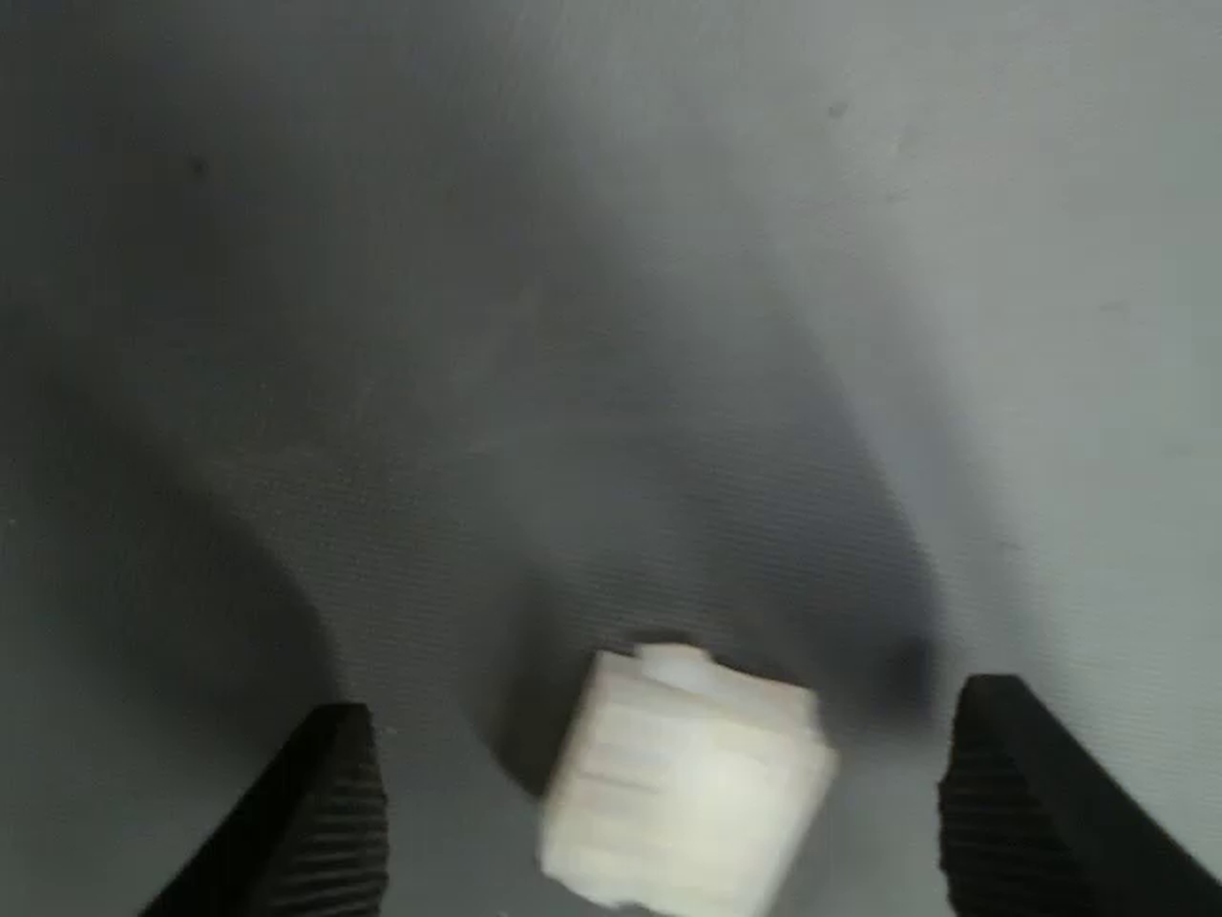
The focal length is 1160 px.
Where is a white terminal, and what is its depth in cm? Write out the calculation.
Pixel: (697, 765)
Endpoints: (565, 747), (804, 833)
Apparent span = √((804 − 565)² + (833 − 747)²) = 254 px
Actual span ≈ 2.6 cm
Distance = focal length × actual span ÷ apparent span = 1160 × 2.6 ÷ 254 = 11.9 cm
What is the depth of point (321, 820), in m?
0.099
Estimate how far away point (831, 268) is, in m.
0.107
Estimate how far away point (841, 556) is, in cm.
11.8
